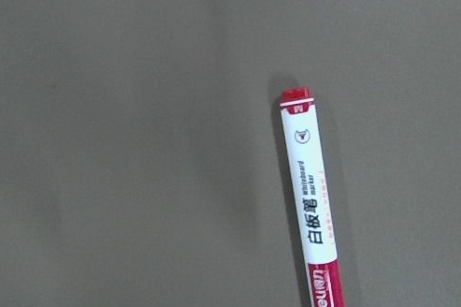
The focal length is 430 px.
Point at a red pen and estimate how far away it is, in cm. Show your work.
Location: (297, 107)
Edges: (300, 230), (332, 224)
Size in pixels = √((332 - 300)² + (230 - 224)²) = 33 px
True size ≈ 1.5 cm
Distance from the camera = focal length · true size / size in pixels = 430 · 1.5 / 33 = 19.5 cm
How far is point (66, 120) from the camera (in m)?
0.210
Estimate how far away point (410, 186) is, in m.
0.214
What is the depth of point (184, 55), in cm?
20.9
